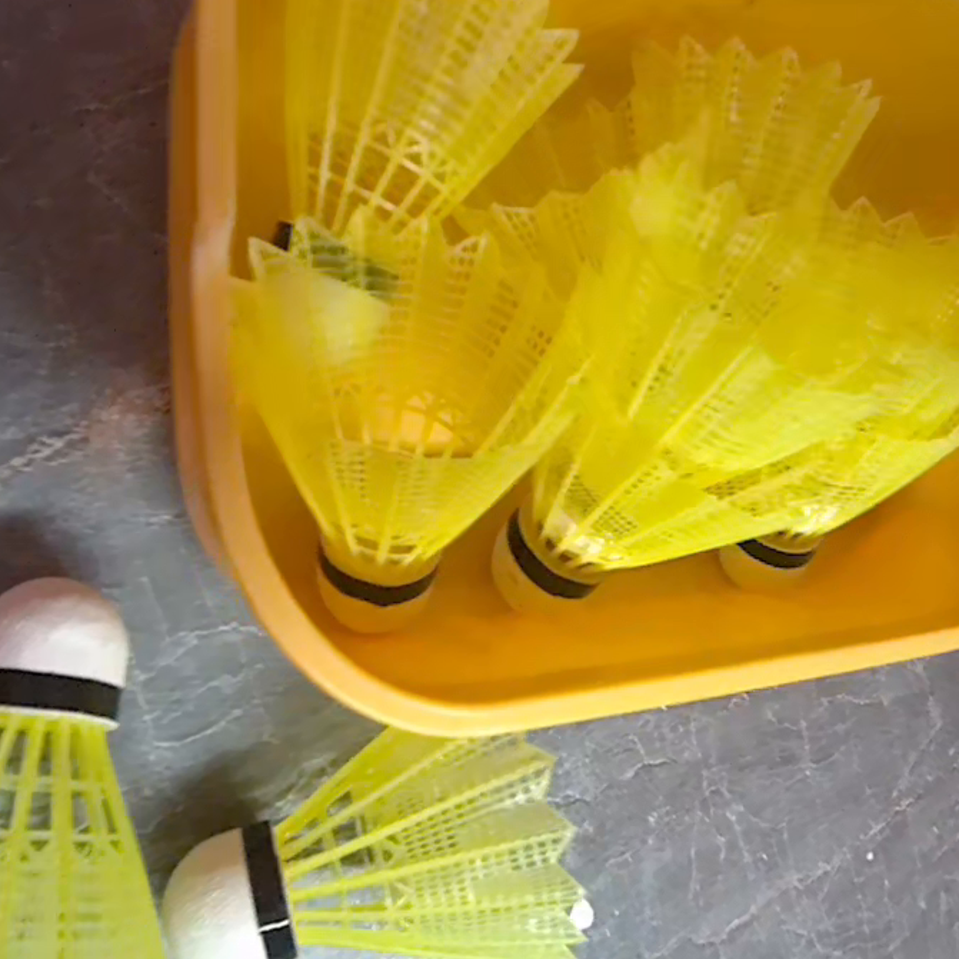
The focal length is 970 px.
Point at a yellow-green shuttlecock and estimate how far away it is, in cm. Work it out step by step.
Pixel: (426, 63)
Edges: (286, 58), (568, 58)
Apparent size = 568 − 286 = 282 px
Real size ≈ 5.5 cm
Depth = focal length × real size ÷ apparent size = 970 × 5.5 ÷ 282 = 18.9 cm
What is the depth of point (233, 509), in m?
0.143
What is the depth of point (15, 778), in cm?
15.8
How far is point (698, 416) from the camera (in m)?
0.175
